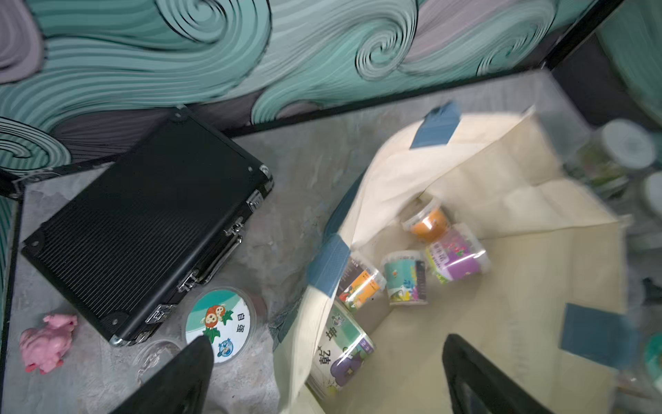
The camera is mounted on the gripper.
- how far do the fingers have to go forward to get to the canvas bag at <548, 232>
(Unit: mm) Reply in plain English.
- In the pointing direction, the distance still to close between the jaws and the canvas bag at <548, 232> is 152 millimetres.
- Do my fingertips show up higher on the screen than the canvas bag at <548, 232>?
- No.
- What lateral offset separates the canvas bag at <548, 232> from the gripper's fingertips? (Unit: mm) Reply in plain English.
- Seen from the wrist camera, the canvas bag at <548, 232> is offset from the fingertips by 241 millimetres to the right.
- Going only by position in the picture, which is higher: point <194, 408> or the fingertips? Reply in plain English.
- The fingertips are higher in the picture.
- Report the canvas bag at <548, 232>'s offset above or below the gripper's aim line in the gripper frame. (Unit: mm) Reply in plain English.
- The up/down offset of the canvas bag at <548, 232> from the tool axis, in the tool frame, is 44 millimetres down.
